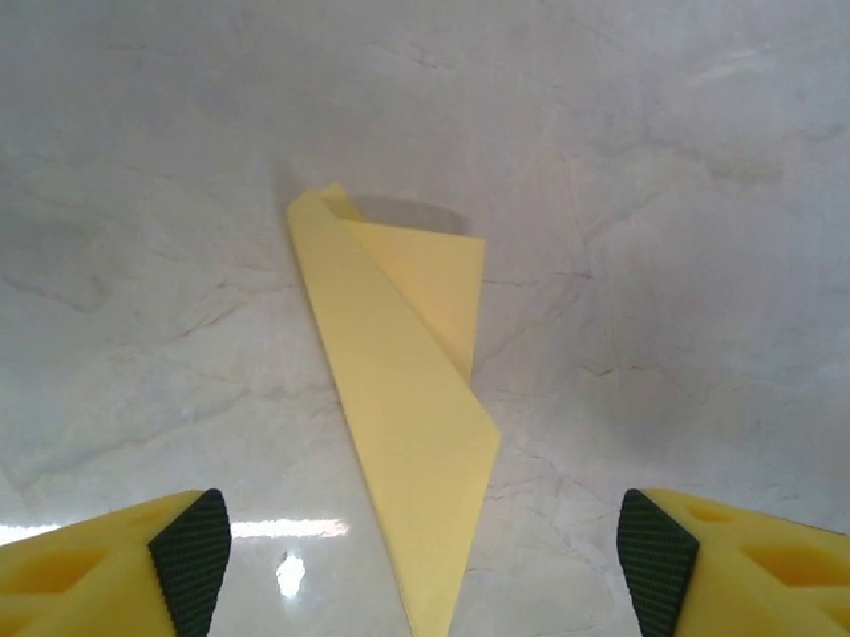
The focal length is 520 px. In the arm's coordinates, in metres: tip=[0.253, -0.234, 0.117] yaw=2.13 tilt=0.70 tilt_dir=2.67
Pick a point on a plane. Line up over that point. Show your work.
Plane: pixel (404, 398)
Going straight down, the gripper lands at: (246, 399)
Offset right in the picture: about 0.059 m
Offset up in the picture: about -0.009 m
Picture right, in the arm's axes = (cos(yaw), sin(yaw)) = (cos(2.13), sin(2.13)) = (-0.531, 0.848)
Picture up, in the arm's axes = (-sin(yaw), cos(yaw)) = (-0.848, -0.531)
Move = offset right * picture right + offset up * picture up = 0.059 * (-0.531, 0.848) + (-0.009) * (-0.848, -0.531) = (-0.024, 0.055) m
New position = tip + move = (0.253, -0.234) + (-0.024, 0.055) = (0.229, -0.179) m
Length of the move = sqrt((-0.024)^2 + 0.055^2) = 0.060 m
Lined up already (within 0.02 m)? 0.060 >= 0.02, so no
